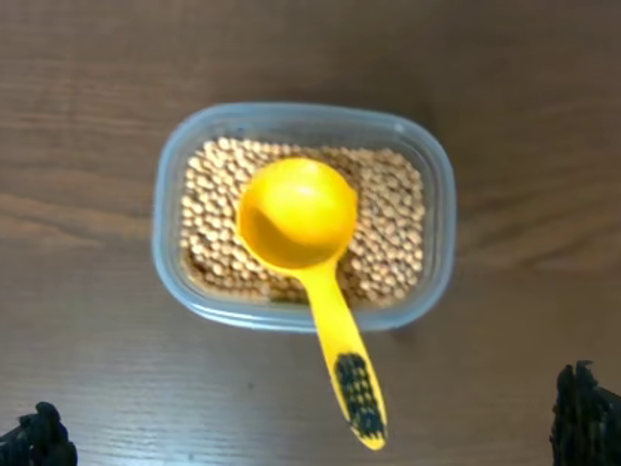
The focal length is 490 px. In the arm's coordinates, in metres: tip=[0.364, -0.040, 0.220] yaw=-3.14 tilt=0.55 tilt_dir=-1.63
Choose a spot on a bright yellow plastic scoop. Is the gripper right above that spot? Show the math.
Bright yellow plastic scoop: pixel (300, 222)
Spot straight below the gripper: (281, 357)
Error right in the image ≈ 0.008 m
Error up in the image ≈ 0.079 m
Image right, in the arm's axes = (cos(yaw), sin(yaw)) = (cos(-3.14), sin(-3.14)) = (-1.000, -0.002)
Image up, in the arm's axes = (-sin(yaw), cos(yaw)) = (0.002, -1.000)
Move = error right × image right + error up × image up = 0.008 × (-1.000, -0.002) + 0.079 × (0.002, -1.000) = (-0.008, -0.079) m
Target = tip + move = (0.364, -0.040) + (-0.008, -0.079) = (0.356, -0.119) m
Length of the move = √((-0.008)² + (-0.079)²) = 0.079 m
Lined up (within 0.02 m)? 0.079 ≥ 0.02, so no
